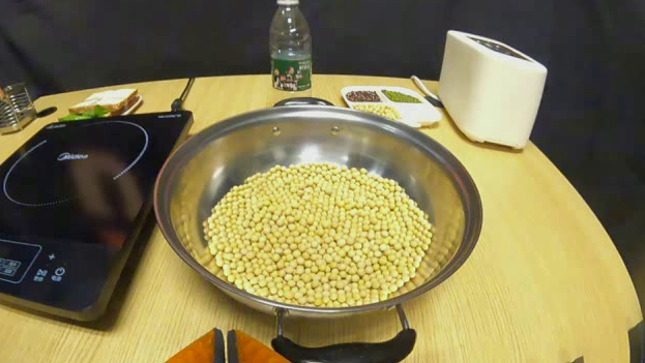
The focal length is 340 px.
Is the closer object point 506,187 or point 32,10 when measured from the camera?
point 506,187

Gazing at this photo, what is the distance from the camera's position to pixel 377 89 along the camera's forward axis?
1.961 feet

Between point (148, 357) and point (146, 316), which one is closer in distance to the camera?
point (148, 357)

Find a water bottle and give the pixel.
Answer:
[290,42]

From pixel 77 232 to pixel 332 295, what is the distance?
201mm

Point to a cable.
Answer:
(178, 102)

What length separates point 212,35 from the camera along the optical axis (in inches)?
26.06

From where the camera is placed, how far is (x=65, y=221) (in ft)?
0.673

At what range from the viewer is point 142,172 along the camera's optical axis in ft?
0.897

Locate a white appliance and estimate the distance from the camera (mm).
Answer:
(492, 87), 406 mm

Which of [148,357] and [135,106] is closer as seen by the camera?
[148,357]

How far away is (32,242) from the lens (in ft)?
0.590

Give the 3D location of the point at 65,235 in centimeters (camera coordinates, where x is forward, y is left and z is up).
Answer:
(19.4, 19.2, -4.7)

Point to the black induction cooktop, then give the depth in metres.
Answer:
(54, 201), 0.223 metres

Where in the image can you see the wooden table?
(540,299)

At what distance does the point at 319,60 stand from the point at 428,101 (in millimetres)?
312

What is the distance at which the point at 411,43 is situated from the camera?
735 mm

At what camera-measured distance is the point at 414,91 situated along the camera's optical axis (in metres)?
0.596

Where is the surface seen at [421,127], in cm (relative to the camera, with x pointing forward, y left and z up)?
(49.9, -15.9, 9.3)

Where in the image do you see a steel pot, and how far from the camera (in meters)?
(235,149), 0.305 meters

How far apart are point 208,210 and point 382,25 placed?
2.210 feet

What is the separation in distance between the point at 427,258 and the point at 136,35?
779 millimetres

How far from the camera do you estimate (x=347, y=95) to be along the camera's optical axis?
578 mm
